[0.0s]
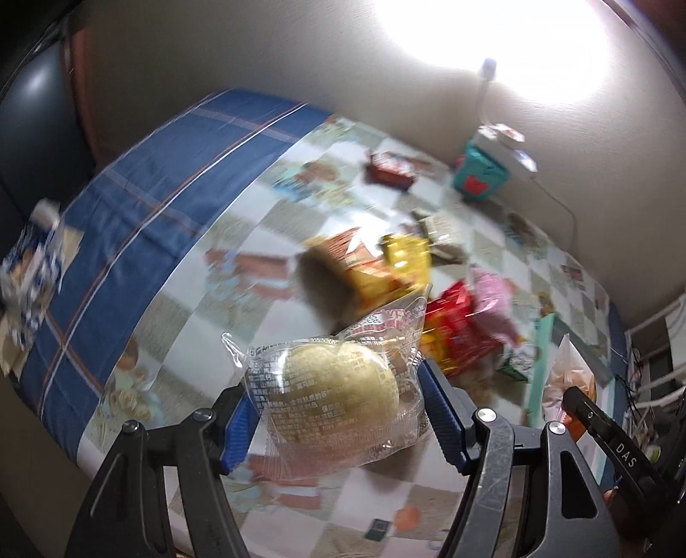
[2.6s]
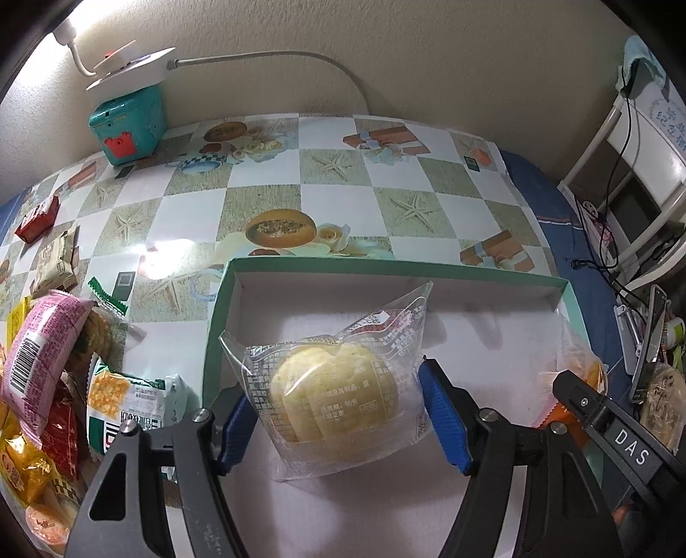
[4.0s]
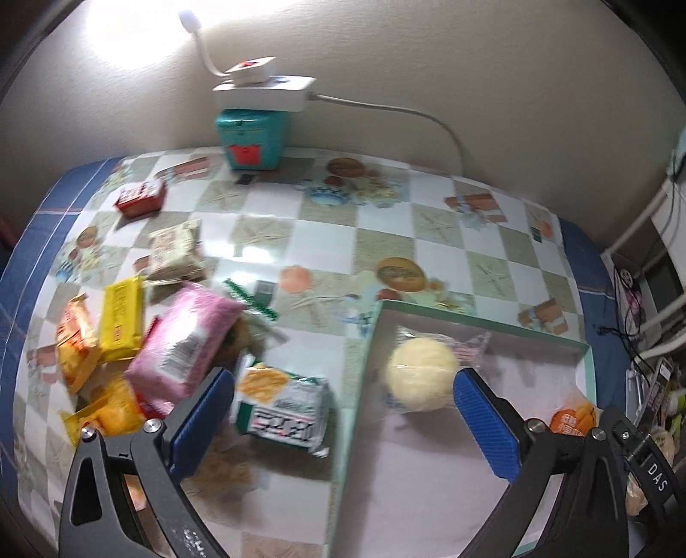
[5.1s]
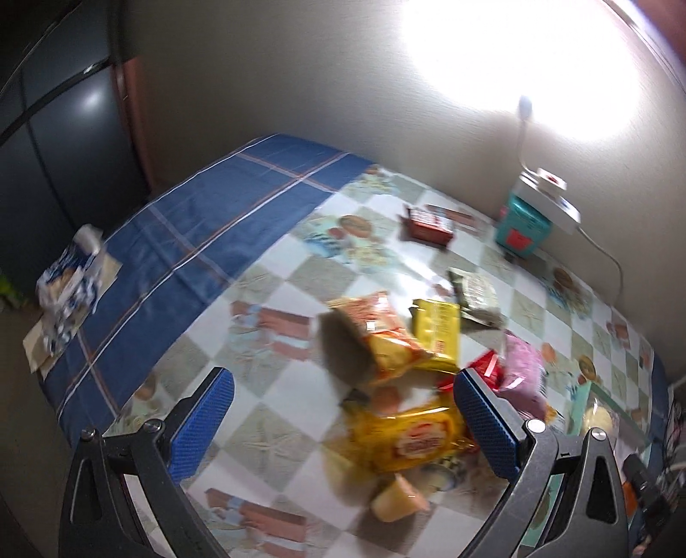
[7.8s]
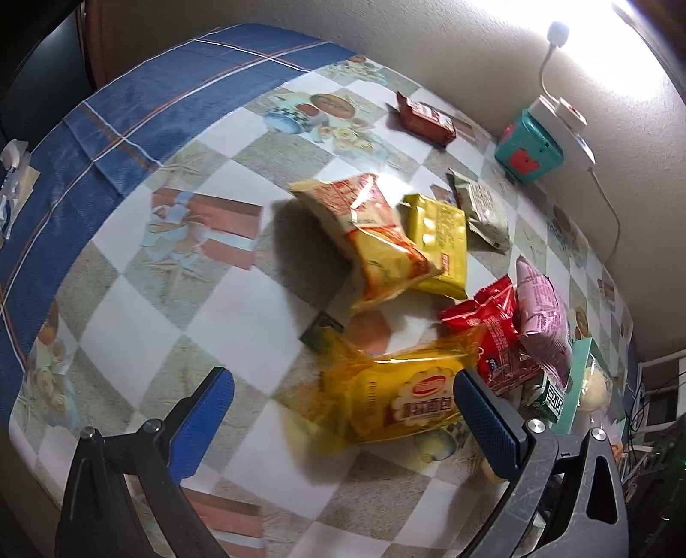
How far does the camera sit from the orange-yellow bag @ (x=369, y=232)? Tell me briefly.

It's roughly 14.4 cm from the lens.

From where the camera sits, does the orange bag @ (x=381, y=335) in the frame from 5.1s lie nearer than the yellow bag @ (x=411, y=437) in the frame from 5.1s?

no

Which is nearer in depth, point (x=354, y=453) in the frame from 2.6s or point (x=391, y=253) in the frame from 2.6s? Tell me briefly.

That would be point (x=354, y=453) in the frame from 2.6s.

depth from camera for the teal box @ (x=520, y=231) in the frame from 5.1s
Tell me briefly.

Around 33.1 cm.

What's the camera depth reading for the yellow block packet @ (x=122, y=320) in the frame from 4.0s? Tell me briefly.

Depth: 18.1 cm.

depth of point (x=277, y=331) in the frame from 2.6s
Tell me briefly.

It's 15.1 cm away.

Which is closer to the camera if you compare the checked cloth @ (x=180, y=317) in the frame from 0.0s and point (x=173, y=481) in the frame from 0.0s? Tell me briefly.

Point (x=173, y=481) in the frame from 0.0s, it seems.

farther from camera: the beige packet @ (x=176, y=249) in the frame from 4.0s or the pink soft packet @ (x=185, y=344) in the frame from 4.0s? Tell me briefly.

The beige packet, it's more distant.

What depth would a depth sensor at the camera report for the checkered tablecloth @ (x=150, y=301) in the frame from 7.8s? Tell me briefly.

Looks like 13.4 cm.

